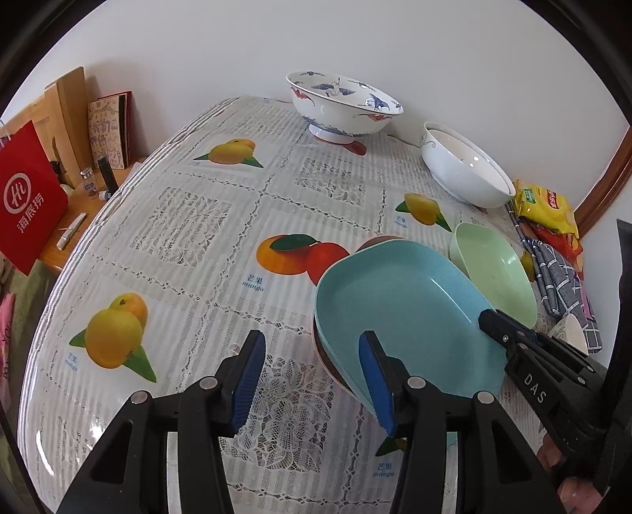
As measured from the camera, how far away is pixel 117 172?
44.3cm

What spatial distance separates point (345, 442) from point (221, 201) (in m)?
0.230

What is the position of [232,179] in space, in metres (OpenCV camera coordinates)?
(-0.085, -0.103, 0.237)

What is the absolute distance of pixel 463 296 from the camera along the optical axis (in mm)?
178

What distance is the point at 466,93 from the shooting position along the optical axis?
29.8 cm

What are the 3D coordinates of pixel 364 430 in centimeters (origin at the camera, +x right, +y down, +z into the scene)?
(3.6, 10.7, 14.1)

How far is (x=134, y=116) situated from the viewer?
393 millimetres

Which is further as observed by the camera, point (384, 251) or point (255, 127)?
point (255, 127)

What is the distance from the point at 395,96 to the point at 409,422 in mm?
495

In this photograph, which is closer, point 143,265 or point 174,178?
point 143,265

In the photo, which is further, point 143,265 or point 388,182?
point 388,182

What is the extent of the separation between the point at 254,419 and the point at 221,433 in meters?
0.082

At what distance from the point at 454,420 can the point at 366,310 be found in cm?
11.1

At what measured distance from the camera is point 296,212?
22.9cm

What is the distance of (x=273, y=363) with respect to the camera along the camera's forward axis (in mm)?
155

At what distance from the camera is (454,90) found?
303 millimetres

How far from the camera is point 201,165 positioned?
0.786 ft
